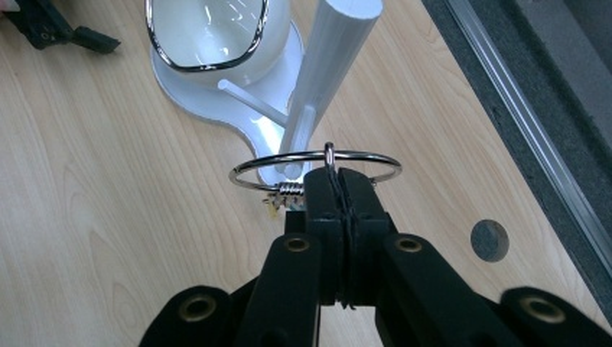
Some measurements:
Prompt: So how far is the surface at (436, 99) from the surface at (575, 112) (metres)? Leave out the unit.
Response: 1.116

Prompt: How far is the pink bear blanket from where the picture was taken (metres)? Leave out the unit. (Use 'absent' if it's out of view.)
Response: absent

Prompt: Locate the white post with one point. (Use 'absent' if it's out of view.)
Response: (328, 75)

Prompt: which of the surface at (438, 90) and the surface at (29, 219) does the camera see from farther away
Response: surface at (438, 90)

